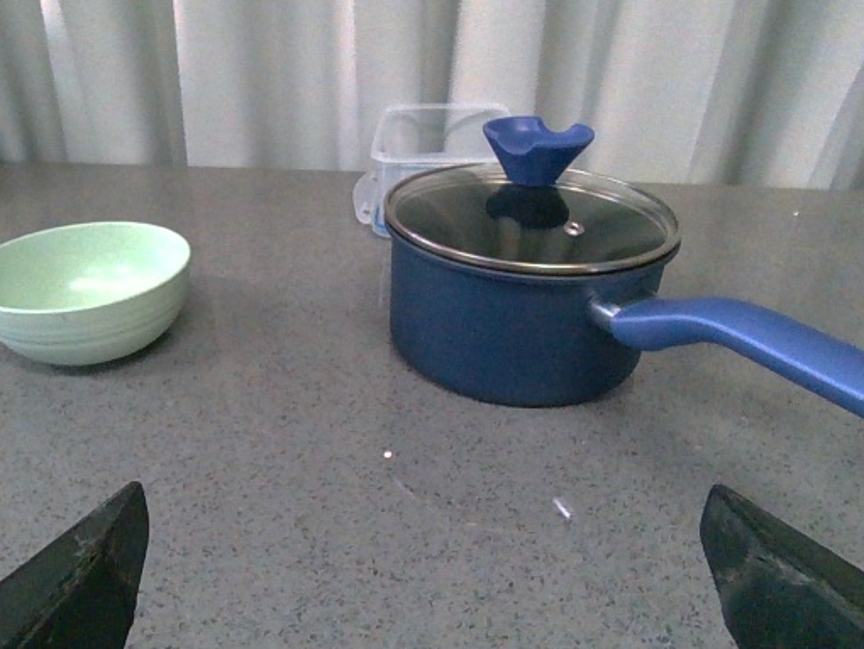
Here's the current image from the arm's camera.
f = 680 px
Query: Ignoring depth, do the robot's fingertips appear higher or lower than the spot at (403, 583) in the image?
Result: higher
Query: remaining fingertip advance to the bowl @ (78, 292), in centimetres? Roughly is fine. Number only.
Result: 34
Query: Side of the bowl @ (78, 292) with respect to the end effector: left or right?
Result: left
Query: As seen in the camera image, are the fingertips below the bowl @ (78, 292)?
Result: yes
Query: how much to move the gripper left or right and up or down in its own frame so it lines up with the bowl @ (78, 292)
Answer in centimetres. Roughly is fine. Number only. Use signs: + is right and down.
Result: [-20, 13]
